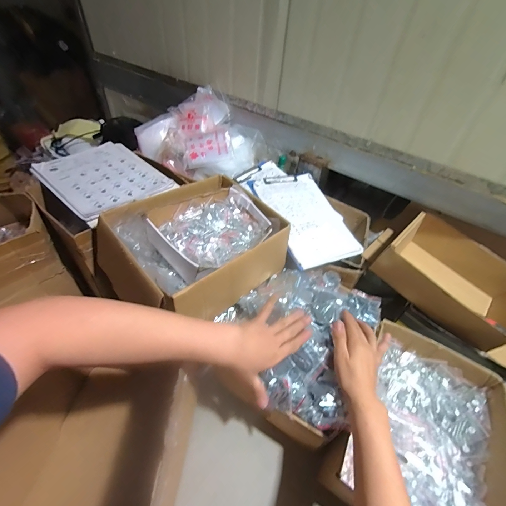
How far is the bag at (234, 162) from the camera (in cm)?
84.8
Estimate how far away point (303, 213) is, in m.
0.755
